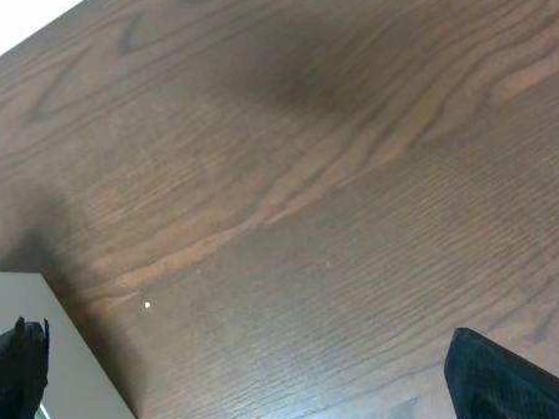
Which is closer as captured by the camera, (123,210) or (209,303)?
(209,303)

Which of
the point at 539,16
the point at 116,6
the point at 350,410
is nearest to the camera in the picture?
the point at 350,410

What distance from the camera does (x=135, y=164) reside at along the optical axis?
415 millimetres

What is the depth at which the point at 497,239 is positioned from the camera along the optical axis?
1.129 ft

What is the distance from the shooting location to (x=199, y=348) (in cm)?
37.0

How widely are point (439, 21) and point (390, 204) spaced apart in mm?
177

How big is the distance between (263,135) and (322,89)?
0.071m

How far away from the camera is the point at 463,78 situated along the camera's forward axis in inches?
14.66

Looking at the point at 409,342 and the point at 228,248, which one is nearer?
the point at 409,342

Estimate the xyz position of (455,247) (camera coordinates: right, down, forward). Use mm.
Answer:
(145, 31, 349)

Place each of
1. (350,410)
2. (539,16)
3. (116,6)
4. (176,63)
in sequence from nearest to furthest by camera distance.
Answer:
(350,410), (539,16), (176,63), (116,6)

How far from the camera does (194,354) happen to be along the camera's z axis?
369 mm

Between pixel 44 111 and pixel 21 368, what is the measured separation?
45.1 centimetres

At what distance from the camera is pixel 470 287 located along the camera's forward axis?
341mm

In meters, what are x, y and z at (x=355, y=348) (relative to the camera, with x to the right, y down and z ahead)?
(0.063, 0.117, 0.347)

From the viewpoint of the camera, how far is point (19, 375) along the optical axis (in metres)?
0.081

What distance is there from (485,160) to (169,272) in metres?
0.300

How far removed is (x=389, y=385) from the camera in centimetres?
33.8

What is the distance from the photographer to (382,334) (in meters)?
0.346

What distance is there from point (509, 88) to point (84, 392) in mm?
452

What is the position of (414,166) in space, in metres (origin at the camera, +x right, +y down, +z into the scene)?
(0.117, -0.037, 0.366)

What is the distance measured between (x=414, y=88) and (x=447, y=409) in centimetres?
27.2
